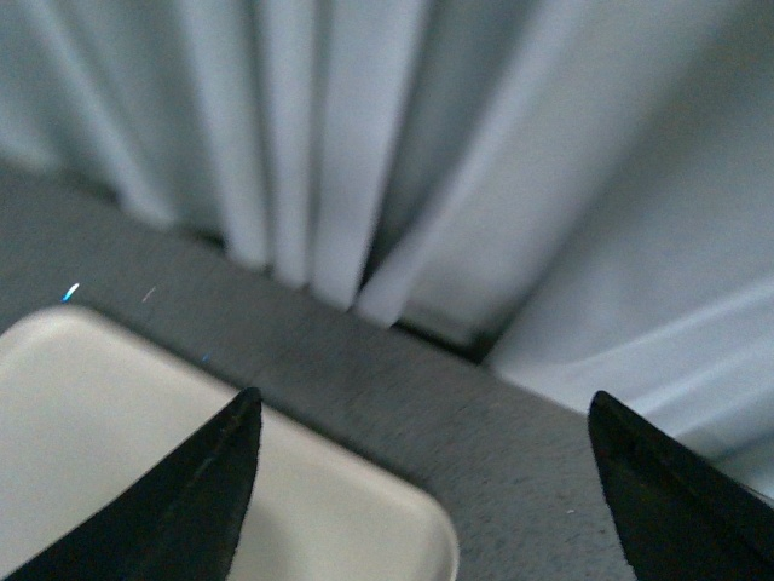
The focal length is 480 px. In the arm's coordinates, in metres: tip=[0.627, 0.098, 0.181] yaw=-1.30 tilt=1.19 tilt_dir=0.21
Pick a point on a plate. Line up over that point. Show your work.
Plate: at (363, 522)
Spot straight below the gripper: (339, 563)
Offset right in the image ≈ 0.011 m
Offset up in the image ≈ 0.022 m
Image right, in the arm's axes = (cos(yaw), sin(yaw)) = (cos(-1.30), sin(-1.30)) = (0.267, -0.964)
Image up, in the arm's axes = (-sin(yaw), cos(yaw)) = (0.964, 0.267)
Move = offset right * image right + offset up * image up = 0.011 * (0.267, -0.964) + 0.022 * (0.964, 0.267) = (0.024, -0.005) m
New position = tip + move = (0.627, 0.098) + (0.024, -0.005) = (0.651, 0.093) m
Distance to move = sqrt(0.024^2 + (-0.005)^2) = 0.025 m
Already lined up (within 0.02 m)? 0.025 >= 0.02, so no
